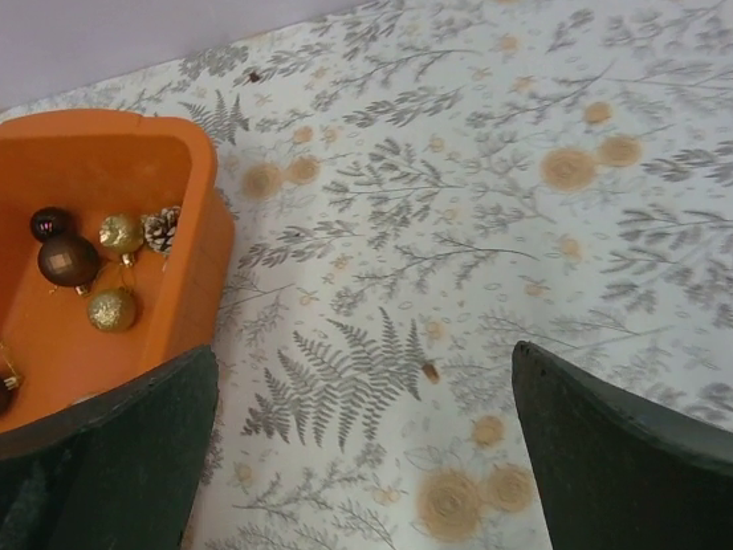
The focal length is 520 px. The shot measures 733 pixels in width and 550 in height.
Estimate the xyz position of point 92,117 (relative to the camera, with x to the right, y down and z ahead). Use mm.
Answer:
(-212, -122, 403)

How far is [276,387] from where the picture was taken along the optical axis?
0.40m

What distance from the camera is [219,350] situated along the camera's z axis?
0.43 metres

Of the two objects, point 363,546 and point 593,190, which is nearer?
point 363,546

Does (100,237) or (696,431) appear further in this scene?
(100,237)

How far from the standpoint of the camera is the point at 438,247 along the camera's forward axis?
1.346 feet

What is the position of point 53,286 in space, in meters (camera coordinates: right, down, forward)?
(-0.296, 0.011, 0.488)

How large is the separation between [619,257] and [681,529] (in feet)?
1.11

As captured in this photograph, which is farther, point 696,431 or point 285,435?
point 285,435

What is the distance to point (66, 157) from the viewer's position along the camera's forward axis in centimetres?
43.1

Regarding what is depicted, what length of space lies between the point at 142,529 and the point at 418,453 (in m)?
0.28

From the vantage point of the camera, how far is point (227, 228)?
43.4cm

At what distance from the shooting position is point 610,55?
0.43 m

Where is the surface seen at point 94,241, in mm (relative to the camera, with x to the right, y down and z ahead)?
(-259, -31, 493)

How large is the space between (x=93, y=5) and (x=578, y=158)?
46.9 cm

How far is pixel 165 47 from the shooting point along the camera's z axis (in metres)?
0.55

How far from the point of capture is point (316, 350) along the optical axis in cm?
40.5

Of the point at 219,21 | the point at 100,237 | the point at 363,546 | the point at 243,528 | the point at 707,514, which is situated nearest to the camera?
the point at 707,514

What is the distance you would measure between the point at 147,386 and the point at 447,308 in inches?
11.90

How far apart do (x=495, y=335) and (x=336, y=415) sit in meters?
0.13

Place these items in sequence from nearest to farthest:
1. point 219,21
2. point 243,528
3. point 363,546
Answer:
point 363,546
point 243,528
point 219,21

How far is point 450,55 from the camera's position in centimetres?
47.5

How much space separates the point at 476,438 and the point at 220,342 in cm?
21.8
